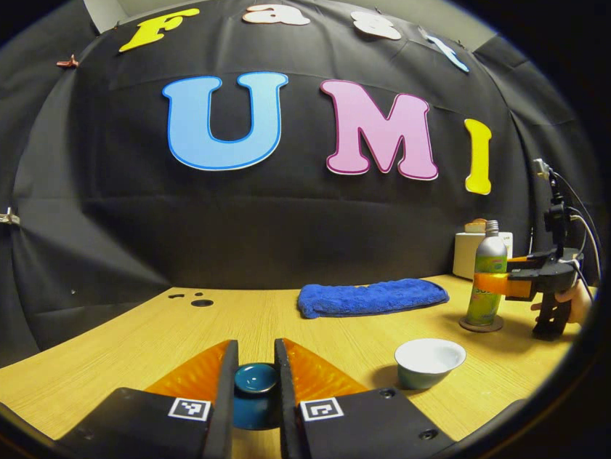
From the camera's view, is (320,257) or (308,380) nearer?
(308,380)

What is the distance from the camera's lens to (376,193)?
0.61 meters

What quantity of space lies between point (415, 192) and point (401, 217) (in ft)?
0.33

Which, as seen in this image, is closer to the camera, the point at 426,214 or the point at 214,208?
the point at 214,208

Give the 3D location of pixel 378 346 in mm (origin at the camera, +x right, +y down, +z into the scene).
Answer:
(118, 190, 293)

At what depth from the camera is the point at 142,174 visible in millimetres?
471

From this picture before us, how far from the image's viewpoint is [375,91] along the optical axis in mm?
568

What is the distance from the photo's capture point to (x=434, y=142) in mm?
624

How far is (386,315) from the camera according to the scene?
1.380 feet

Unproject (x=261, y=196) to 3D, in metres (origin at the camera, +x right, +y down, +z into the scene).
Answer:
(-0.106, -0.091, 0.552)

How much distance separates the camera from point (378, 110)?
1.878 ft

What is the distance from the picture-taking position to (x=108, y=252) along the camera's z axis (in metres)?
0.47

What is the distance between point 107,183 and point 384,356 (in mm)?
747

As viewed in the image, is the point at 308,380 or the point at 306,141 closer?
the point at 308,380

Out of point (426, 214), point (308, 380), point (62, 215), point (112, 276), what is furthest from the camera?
point (426, 214)

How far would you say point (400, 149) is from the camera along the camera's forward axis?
0.60m

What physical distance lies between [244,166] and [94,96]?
0.59 metres

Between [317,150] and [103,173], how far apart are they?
23.05 inches

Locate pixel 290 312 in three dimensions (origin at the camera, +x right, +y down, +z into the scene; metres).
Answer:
(-0.026, 0.197, 0.460)

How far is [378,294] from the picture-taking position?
501mm

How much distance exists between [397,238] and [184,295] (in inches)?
23.73

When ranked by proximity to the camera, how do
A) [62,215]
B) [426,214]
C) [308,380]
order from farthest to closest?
[426,214], [62,215], [308,380]

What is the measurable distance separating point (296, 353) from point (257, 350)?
209 mm
